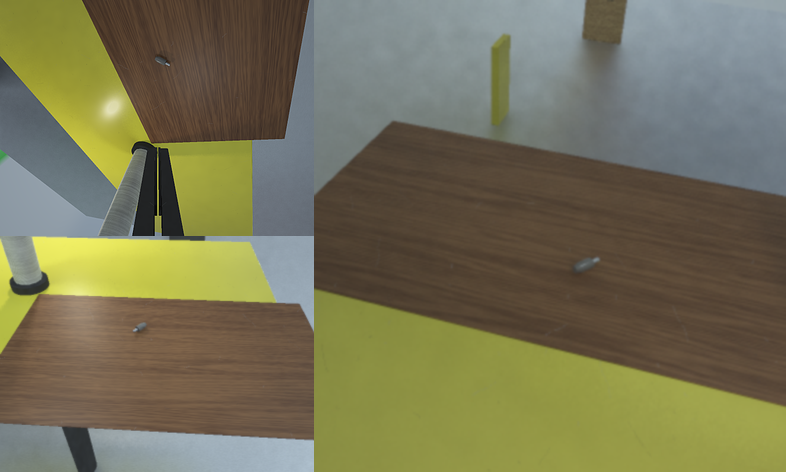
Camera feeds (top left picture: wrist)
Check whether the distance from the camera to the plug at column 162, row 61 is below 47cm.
yes
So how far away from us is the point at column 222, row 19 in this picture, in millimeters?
268mm
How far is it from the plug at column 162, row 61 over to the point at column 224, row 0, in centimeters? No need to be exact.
14cm
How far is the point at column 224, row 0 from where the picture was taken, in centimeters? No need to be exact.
25cm
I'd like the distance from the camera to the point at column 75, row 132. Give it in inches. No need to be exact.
24in
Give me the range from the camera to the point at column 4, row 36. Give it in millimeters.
410mm
